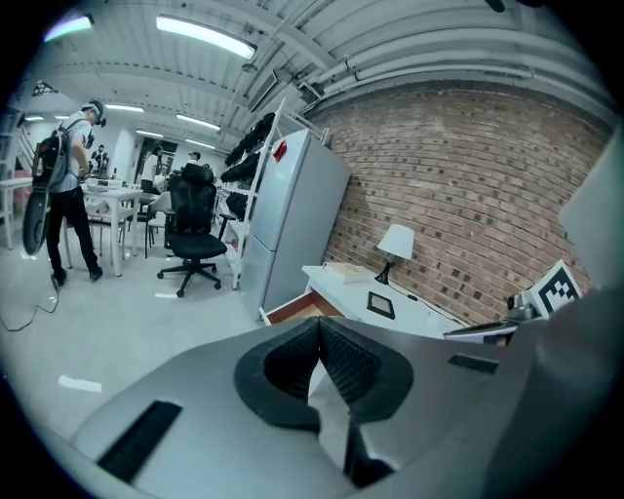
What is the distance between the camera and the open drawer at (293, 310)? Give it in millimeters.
740 millimeters
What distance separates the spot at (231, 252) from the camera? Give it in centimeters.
180.0 centimeters
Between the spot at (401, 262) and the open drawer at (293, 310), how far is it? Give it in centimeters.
76.2 centimeters
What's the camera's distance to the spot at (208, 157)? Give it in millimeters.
3955 millimeters
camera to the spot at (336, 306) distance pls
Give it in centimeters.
61.4 centimeters
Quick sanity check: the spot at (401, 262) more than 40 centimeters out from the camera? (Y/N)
Y
